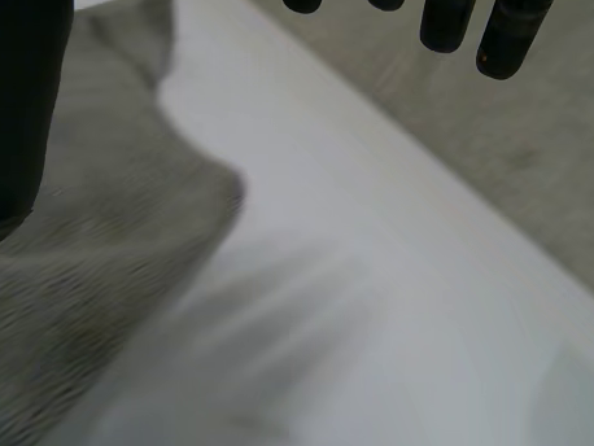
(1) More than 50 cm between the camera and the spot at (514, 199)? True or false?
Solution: true
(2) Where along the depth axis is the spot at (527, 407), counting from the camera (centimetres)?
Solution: 37.2 cm
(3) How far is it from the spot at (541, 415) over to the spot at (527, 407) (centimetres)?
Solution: 1.3 cm
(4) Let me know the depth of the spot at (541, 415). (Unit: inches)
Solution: 14.8 in
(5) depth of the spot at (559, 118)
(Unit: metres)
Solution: 0.597 m
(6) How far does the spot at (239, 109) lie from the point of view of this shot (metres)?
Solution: 0.481 m
